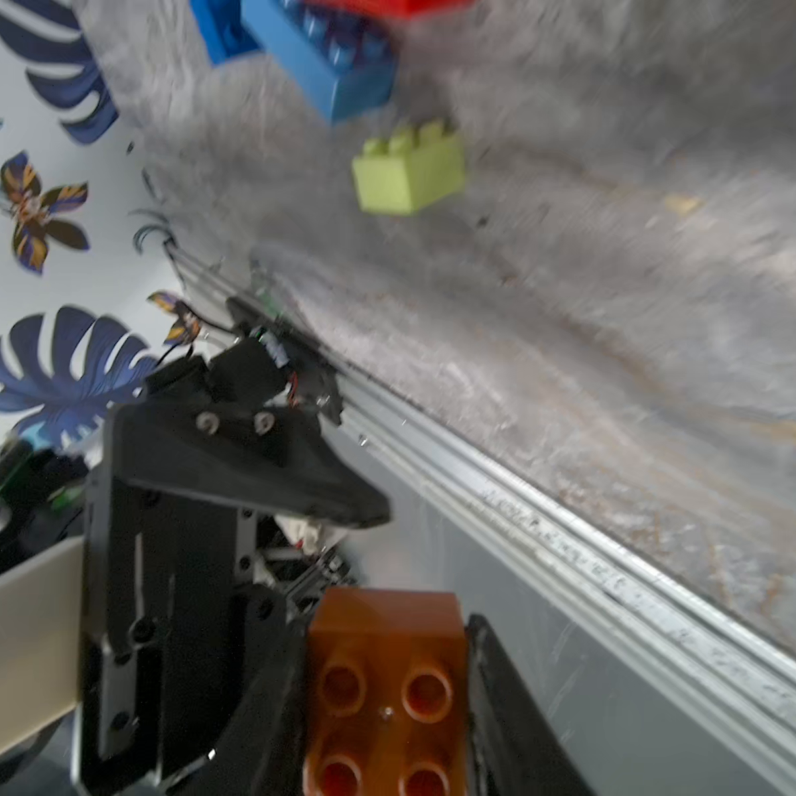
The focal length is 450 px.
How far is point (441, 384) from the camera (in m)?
0.270
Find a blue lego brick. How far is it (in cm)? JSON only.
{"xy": [333, 48], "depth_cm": 16.2}
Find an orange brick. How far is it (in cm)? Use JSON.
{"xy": [386, 639], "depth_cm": 8.1}
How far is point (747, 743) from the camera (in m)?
0.217
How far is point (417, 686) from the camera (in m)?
0.081
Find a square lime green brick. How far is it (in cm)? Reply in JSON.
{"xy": [408, 170], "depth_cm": 16.9}
